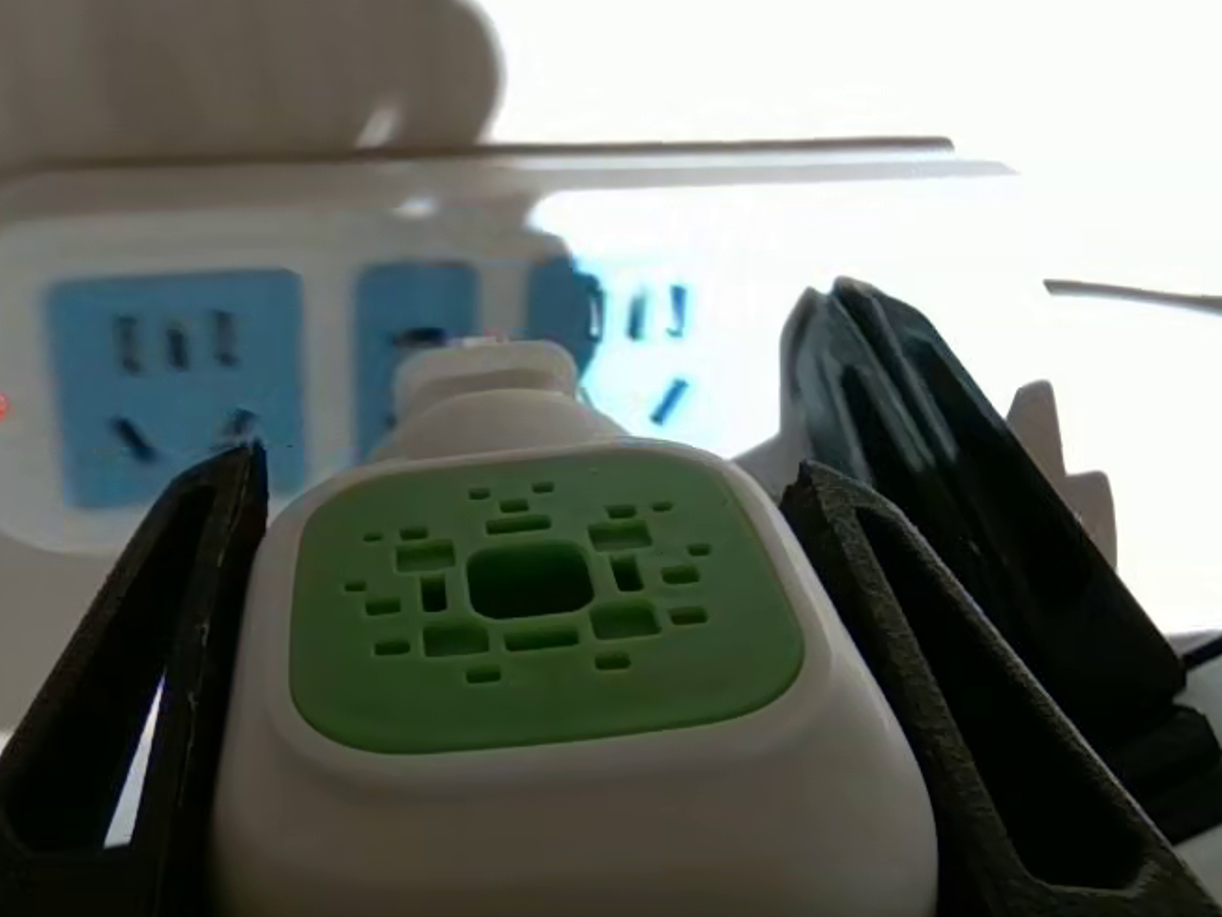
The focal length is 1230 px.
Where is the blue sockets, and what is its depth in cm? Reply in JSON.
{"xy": [171, 382], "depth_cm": 20.0}
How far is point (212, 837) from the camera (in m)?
0.079
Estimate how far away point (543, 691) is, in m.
0.078
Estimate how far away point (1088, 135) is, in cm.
22.1
